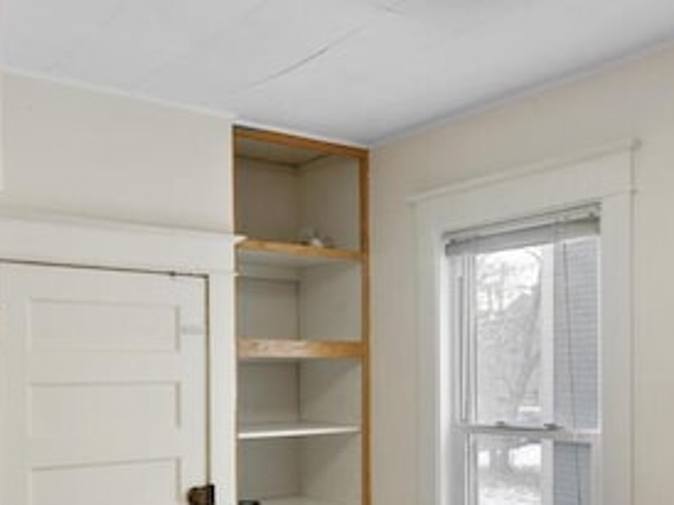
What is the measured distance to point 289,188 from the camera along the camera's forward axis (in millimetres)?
4241

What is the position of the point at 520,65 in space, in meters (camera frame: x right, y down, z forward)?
(0.61, -0.61, 2.87)

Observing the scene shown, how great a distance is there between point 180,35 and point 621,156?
1464 millimetres

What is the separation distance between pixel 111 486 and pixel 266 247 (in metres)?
1.17

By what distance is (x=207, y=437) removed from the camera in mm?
3124

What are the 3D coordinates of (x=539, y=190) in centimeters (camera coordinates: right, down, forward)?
(73, -21, 302)

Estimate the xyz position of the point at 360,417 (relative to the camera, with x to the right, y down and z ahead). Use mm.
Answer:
(107, 765, 3672)

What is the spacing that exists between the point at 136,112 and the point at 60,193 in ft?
1.46

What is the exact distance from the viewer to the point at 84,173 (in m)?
3.01

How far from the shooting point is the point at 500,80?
3.01m

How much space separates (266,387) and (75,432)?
50.4 inches

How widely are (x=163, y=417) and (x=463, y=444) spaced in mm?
1248

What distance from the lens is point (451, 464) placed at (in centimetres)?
333

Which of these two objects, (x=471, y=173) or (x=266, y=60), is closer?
(x=266, y=60)

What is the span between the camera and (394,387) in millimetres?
3564

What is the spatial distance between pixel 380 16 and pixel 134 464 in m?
1.76

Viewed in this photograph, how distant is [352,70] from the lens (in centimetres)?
291

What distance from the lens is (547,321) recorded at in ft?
10.1

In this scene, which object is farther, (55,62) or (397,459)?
(397,459)

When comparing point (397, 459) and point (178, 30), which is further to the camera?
point (397, 459)

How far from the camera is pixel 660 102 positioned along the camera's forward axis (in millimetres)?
2694
